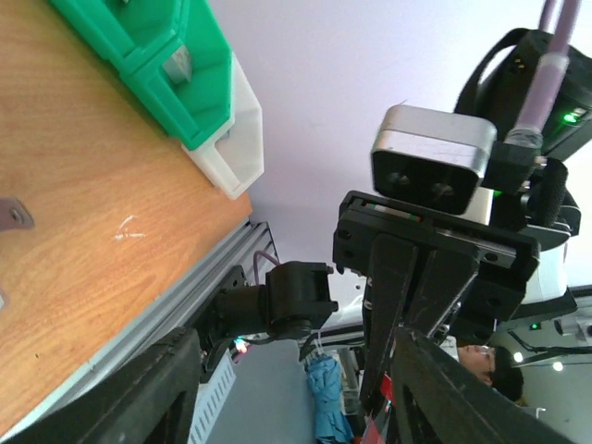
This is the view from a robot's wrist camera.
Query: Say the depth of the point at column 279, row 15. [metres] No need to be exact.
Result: 0.65
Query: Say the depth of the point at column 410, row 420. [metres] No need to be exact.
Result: 0.09
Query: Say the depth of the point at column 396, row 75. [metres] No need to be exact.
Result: 0.65
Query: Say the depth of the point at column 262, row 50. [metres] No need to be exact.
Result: 0.67
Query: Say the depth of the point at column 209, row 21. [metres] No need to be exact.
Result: 0.48
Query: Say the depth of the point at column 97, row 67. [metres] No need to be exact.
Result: 0.35
